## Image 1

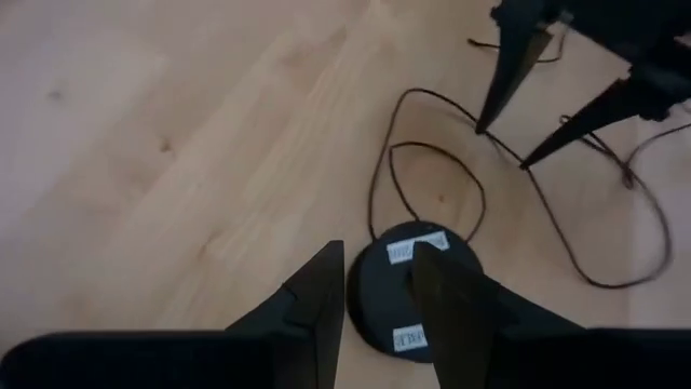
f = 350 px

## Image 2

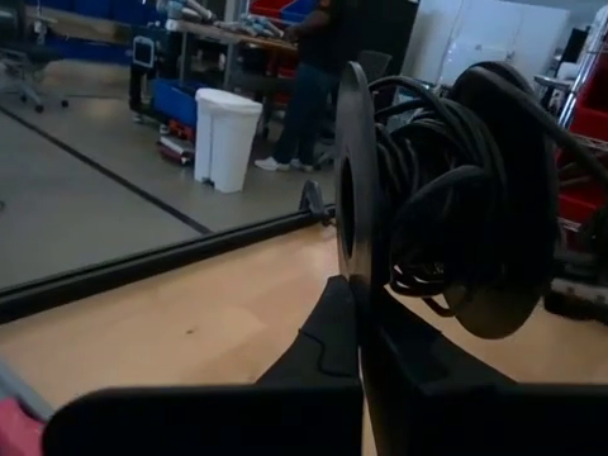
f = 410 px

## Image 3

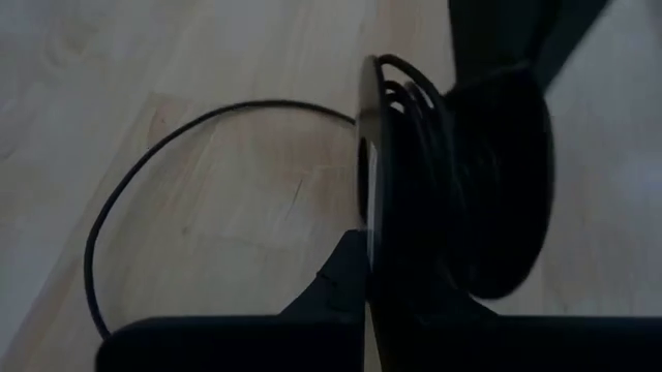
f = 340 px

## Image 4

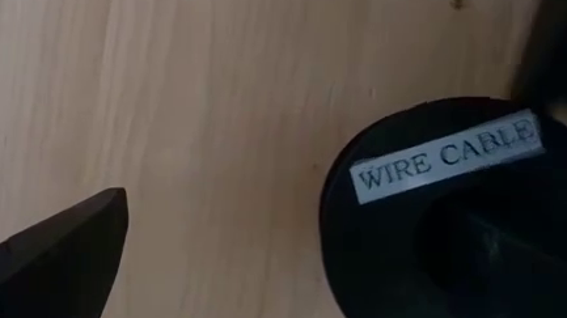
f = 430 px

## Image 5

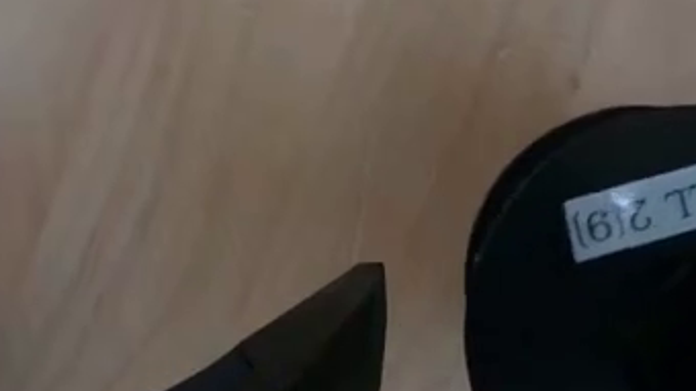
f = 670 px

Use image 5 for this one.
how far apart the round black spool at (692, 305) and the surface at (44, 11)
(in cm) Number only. 12.9
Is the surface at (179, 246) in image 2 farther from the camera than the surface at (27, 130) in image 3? Yes
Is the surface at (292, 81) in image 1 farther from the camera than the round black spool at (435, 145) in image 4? Yes
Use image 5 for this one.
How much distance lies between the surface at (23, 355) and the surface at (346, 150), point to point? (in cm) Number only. 7.8
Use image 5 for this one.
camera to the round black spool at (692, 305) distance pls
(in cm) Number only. 8.7
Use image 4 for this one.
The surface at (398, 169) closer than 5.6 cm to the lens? No
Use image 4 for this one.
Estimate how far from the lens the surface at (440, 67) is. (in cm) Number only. 13.5
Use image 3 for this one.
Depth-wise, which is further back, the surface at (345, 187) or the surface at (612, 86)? surface at (612, 86)
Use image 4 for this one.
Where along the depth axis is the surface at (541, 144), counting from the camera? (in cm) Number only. 10.1
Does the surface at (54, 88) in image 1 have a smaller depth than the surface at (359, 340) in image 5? No
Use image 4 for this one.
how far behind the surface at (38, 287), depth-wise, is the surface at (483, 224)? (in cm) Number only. 2.5
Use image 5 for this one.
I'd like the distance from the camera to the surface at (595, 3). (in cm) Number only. 11.9
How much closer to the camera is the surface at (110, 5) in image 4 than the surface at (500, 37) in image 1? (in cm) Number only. 6.5
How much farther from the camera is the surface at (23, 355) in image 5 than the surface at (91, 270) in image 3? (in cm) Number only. 3.0
